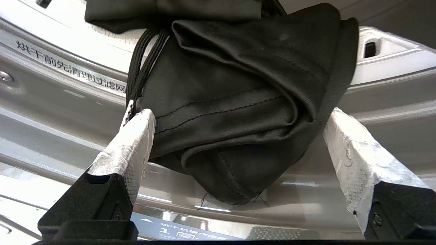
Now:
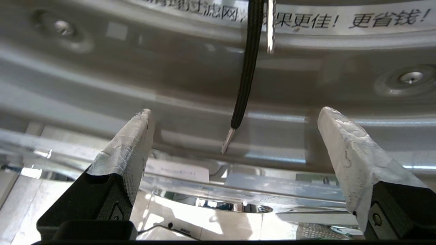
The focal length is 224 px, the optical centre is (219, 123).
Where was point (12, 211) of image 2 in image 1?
out of view
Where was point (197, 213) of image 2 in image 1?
out of view
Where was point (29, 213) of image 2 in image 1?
out of view
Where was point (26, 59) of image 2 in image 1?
out of view
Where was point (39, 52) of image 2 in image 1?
out of view
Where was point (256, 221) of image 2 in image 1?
out of view
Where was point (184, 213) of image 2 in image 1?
out of view
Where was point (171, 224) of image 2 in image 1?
out of view
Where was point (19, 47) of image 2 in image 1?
out of view
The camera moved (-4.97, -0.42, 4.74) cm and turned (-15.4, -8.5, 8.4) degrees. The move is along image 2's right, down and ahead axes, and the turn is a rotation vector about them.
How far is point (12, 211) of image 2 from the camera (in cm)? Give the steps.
In image 1: out of view, so can't triangulate
Depth by eye ≈ 129.9 cm
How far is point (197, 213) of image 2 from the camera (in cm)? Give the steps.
In image 1: out of view, so can't triangulate
Depth by eye ≈ 127.8 cm
